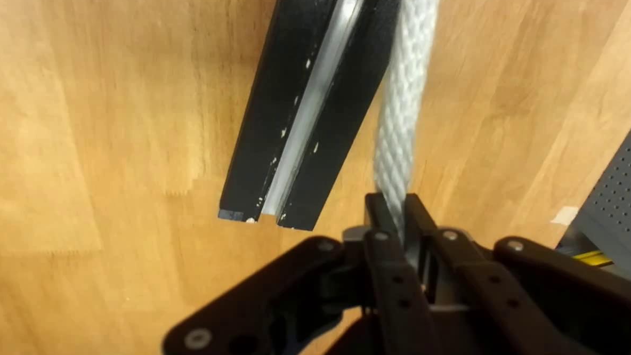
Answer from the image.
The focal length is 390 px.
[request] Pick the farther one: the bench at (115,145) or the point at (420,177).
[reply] The point at (420,177) sits farther back.
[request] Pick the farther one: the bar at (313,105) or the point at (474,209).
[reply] The point at (474,209) sits farther back.
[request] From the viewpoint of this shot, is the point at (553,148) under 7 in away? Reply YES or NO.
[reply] NO.
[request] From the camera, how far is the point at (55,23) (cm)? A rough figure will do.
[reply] The point at (55,23) sits about 24 cm away.
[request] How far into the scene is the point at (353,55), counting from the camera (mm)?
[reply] Around 214 mm.
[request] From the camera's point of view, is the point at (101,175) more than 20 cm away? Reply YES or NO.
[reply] YES.
